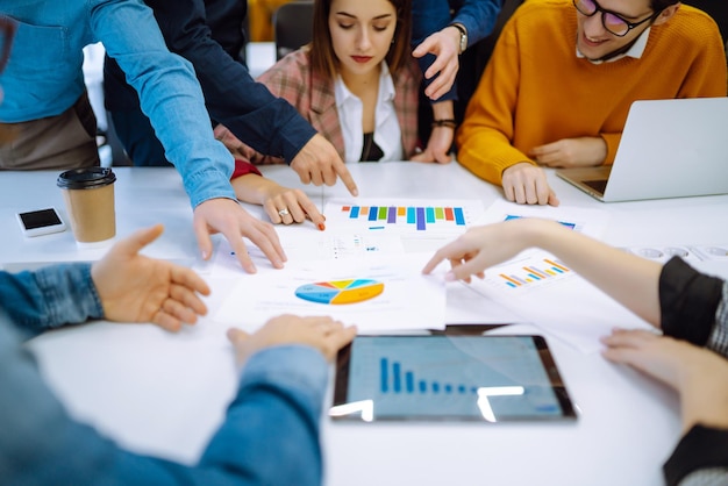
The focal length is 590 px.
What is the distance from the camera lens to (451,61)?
1.39m

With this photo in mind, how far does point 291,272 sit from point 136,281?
242 millimetres

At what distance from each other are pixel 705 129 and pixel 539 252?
546 millimetres

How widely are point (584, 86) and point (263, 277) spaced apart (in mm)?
1078

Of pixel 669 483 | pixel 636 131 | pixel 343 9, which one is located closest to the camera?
pixel 669 483

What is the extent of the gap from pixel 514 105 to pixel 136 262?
1181 mm

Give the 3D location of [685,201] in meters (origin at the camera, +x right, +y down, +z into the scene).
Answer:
(0.71, -0.09, 1.30)

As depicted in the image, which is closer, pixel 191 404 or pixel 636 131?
pixel 191 404

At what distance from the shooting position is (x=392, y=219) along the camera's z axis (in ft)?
3.89

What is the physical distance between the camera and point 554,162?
153 cm

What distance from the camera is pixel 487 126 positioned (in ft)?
5.27

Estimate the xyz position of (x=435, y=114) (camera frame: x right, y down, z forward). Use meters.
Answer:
(0.20, -0.36, 1.65)

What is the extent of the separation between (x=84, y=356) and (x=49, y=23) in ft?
2.46

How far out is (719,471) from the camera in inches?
19.9

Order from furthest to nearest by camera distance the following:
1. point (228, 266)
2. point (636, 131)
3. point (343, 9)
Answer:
point (343, 9), point (636, 131), point (228, 266)

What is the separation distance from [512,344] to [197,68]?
924 millimetres

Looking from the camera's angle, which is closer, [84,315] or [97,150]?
[84,315]

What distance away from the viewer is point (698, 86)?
1532 mm

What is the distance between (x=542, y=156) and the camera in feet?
5.05

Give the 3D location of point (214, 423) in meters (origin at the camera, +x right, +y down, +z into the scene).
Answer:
(-0.16, 0.19, 0.61)

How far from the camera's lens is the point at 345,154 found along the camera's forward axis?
163 cm

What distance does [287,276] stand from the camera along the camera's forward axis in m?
0.93
